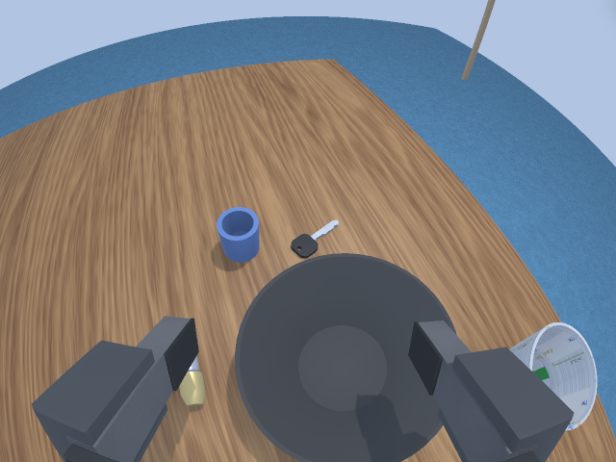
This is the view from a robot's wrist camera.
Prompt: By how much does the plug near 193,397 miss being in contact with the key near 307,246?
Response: About 110 millimetres

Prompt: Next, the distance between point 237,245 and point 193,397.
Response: About 108 millimetres

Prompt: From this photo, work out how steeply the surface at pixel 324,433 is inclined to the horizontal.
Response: About 48 deg

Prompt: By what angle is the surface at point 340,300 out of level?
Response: About 47 deg

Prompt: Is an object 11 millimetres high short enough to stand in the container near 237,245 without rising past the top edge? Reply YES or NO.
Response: YES

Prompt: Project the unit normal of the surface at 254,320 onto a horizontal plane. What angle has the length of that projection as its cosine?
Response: About 41 deg

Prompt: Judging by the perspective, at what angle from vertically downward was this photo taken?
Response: About 37 deg

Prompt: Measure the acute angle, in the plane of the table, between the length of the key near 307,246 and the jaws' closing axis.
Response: About 44 deg

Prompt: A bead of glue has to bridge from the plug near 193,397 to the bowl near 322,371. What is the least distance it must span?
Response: About 38 millimetres

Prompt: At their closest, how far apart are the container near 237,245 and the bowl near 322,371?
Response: About 42 millimetres

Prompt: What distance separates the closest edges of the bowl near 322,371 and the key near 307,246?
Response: About 43 millimetres

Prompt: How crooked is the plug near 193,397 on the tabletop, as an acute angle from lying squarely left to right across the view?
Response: About 74 deg

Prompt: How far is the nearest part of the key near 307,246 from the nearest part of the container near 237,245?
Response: About 25 millimetres

